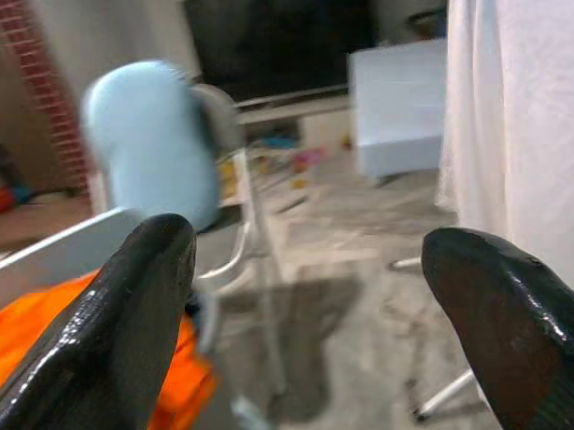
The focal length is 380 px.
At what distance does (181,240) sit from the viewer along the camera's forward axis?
0.091 meters

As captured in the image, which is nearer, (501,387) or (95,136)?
(501,387)

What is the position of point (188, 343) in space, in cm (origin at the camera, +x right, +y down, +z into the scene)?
(-10.5, 13.8, 40.4)

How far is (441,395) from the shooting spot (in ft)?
2.737

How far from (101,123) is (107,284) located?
101.2 cm

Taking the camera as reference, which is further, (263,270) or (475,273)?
(263,270)

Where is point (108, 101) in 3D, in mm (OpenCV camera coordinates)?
(-444, -284, 948)

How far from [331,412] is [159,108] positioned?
849mm

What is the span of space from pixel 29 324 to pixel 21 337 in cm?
1.6

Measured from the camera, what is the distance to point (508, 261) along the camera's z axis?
0.240 feet

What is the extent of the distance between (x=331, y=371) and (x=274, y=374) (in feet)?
0.501

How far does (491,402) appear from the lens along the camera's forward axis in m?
0.076

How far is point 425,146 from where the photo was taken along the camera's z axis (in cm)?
45.2

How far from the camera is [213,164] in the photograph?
3.136 ft

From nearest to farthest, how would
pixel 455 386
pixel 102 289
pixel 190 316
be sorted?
pixel 102 289 < pixel 190 316 < pixel 455 386

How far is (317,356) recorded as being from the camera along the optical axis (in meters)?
1.040

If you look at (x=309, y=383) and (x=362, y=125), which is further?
(x=309, y=383)

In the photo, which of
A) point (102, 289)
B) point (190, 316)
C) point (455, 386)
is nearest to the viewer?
point (102, 289)

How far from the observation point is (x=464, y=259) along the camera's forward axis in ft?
0.276

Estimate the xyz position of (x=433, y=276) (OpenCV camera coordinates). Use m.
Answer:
(0.039, 0.016, 0.100)

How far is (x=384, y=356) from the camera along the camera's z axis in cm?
100.0

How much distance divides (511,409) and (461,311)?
0.071 ft

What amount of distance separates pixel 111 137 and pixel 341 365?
2.740 ft
